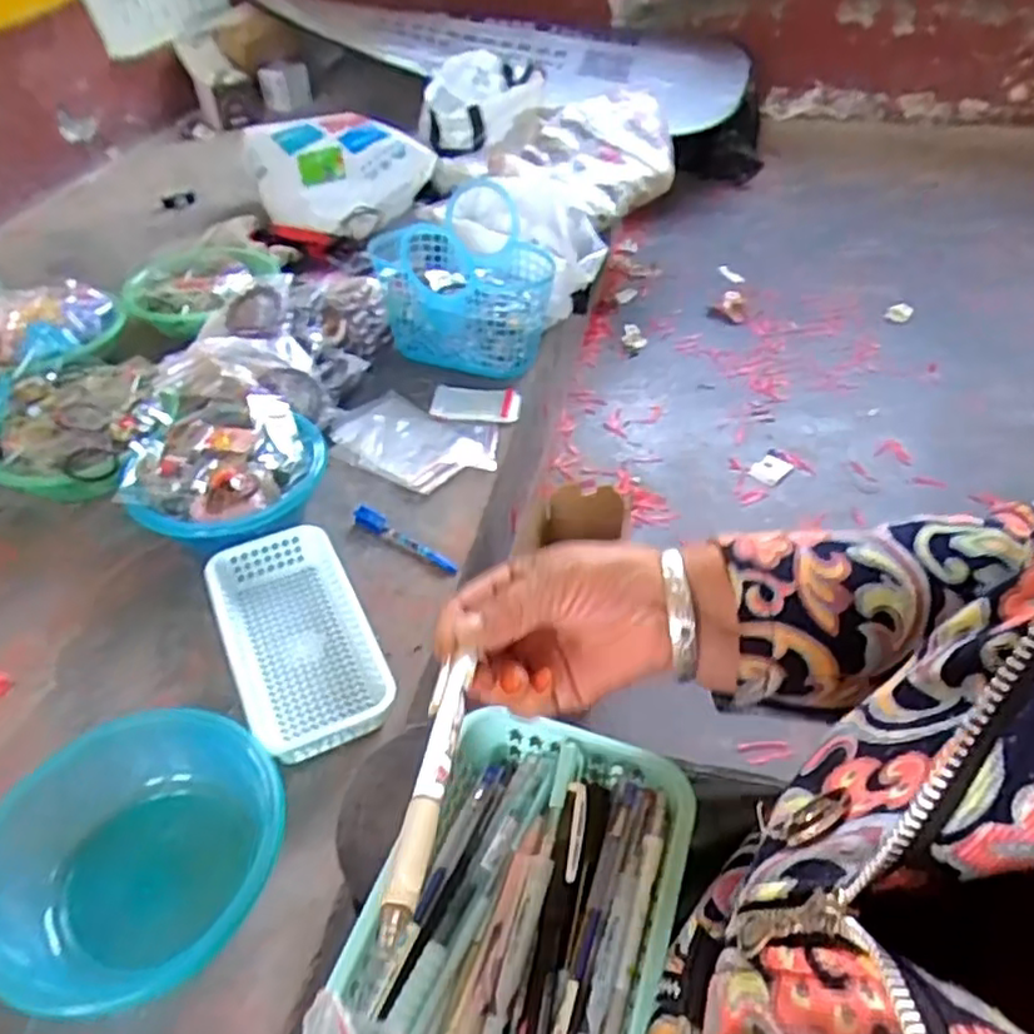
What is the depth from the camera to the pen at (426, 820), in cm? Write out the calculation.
Edges: (462, 655), (387, 949)
Actual size parallel to the image plane ≈ 11.0 cm
Size in the image = √((462 - 387)² + (949 - 655)²) = 303 px
Focal length ≈ 780 px
Distance from the camera = focal length × actual size / size in the image = 780 × 11.0 / 303 = 28.3 cm
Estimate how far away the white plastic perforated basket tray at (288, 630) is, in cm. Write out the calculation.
Edges: (250, 541), (340, 746)
Actual size parallel to the image plane ≈ 23.0 cm
Size in the image = √((340 - 250)² + (746 - 541)²) = 224 px
Distance from the camera = focal length × actual size / size in the image = 780 × 23.0 / 224 = 80.1 cm
